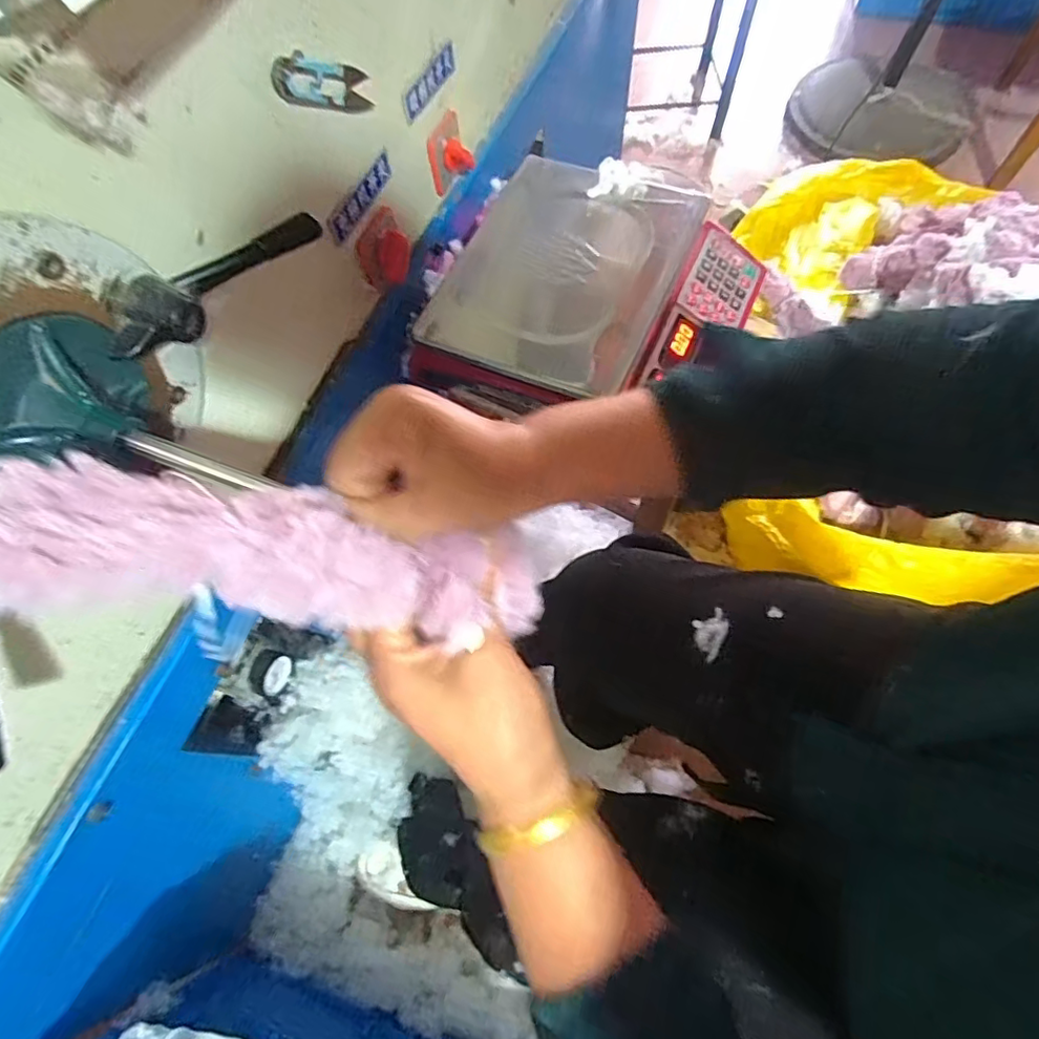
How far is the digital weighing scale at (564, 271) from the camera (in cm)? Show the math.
Edge pixels: (433, 289), (760, 289)
Real span ≈ 36.7 cm
Apparent span = 760 - 433 = 327 px
Focal length ≈ 580 px
Depth = focal length × real span / apparent span = 580 × 36.7 / 327 = 65.1 cm
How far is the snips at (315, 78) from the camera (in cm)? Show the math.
Edge pixels: (270, 76), (373, 103)
Real span ≈ 8.1 cm
Apparent span = √((373 - 270)² + (103 - 76)²) = 106 px
Depth = focal length × real span / apparent span = 580 × 8.1 / 106 = 44.3 cm
